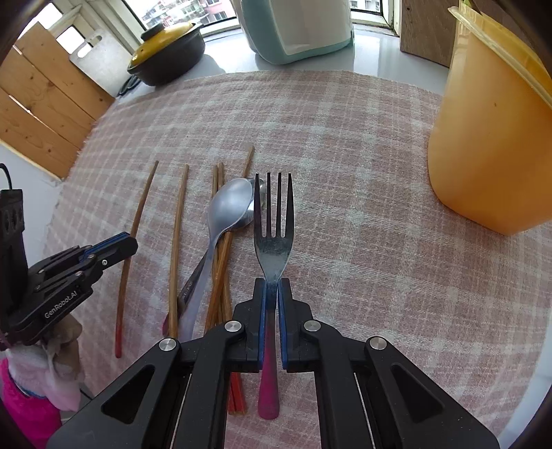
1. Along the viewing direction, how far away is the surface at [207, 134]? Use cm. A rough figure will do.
Looks like 21cm.
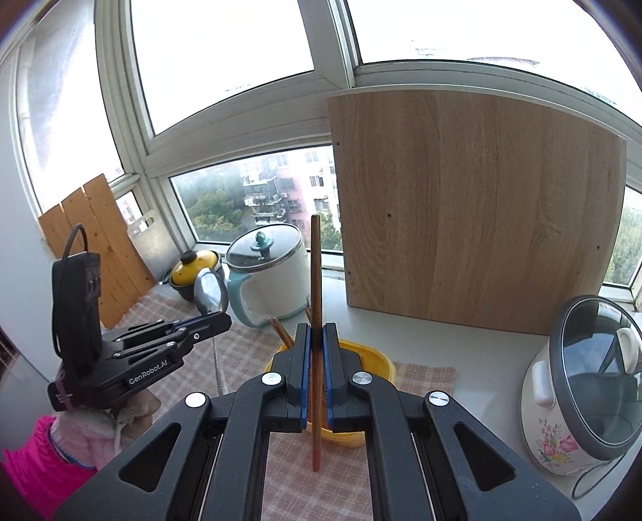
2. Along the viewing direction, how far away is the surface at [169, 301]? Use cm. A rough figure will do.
Looks like 65cm.
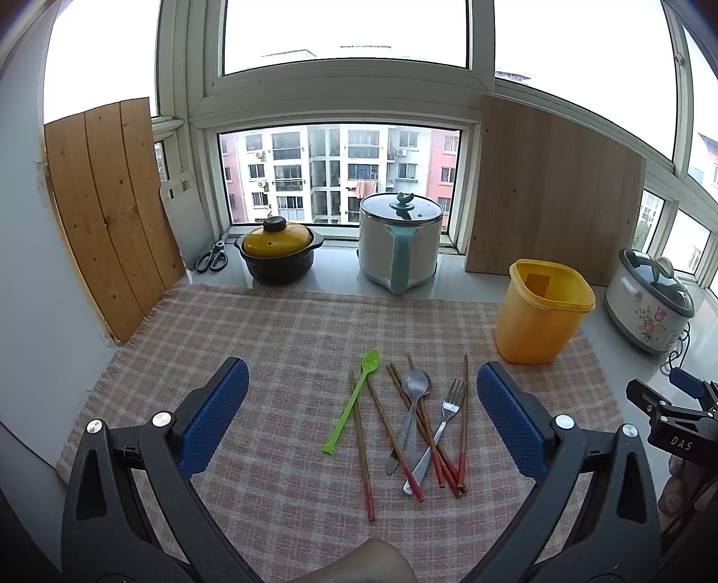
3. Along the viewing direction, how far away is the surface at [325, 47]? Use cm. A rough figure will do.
Looks like 45cm.
